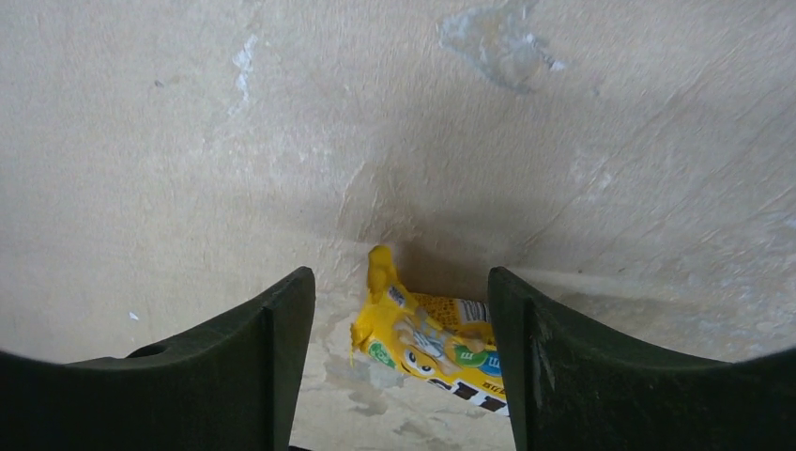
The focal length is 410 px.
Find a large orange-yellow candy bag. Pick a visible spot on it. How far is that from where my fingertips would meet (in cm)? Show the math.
Where the fingertips would meet: pixel (401, 273), depth ≈ 15.0 cm
Large orange-yellow candy bag: pixel (423, 333), depth ≈ 14.6 cm
Forward = object depth - fingertip depth = 14.6 - 15.0 = -0.4 cm
Right of the fingertips ≈ 0.8 cm
Down from the fingertips ≈ 2.1 cm
Straight-line distance = √(forward² + right² + down²) = √((-0.4)² + 0.8² + 2.1²) = 2.3 cm
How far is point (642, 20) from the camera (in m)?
0.11
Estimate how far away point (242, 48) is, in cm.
13.2
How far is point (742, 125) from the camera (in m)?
0.12
